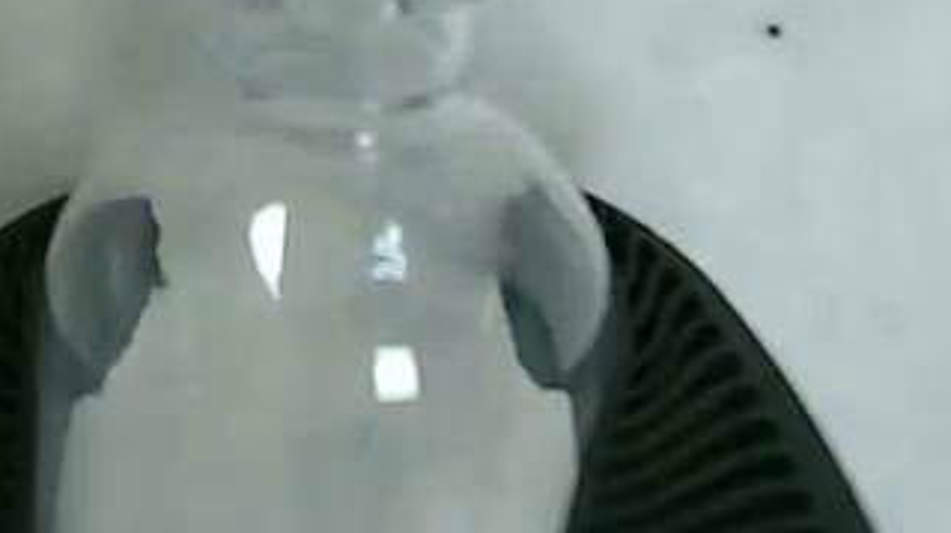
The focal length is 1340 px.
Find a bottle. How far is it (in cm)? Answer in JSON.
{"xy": [326, 287], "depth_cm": 12.8}
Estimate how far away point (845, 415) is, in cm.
13.6
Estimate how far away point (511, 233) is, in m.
0.12
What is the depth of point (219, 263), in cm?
12.7
